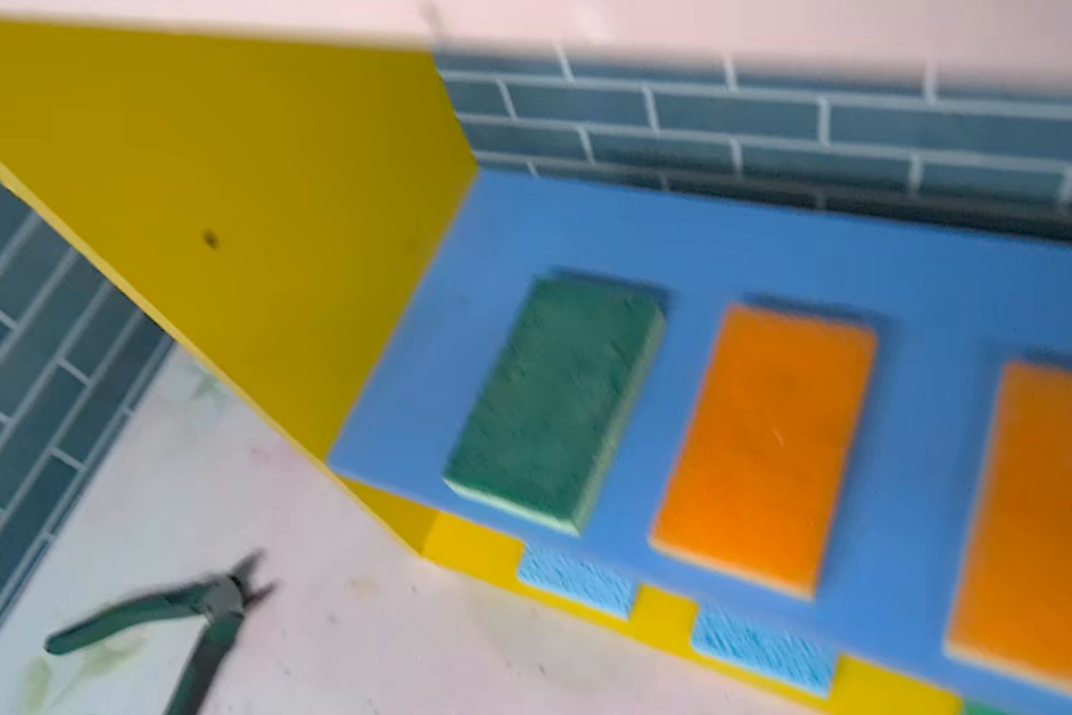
Q1. In terms of width, is the orange sponge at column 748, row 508 smaller than 3 centimeters? True or false?
A1. false

Q2. Would the orange sponge have to shift to the right or to the left to be centred horizontally in the shot?
A2. left

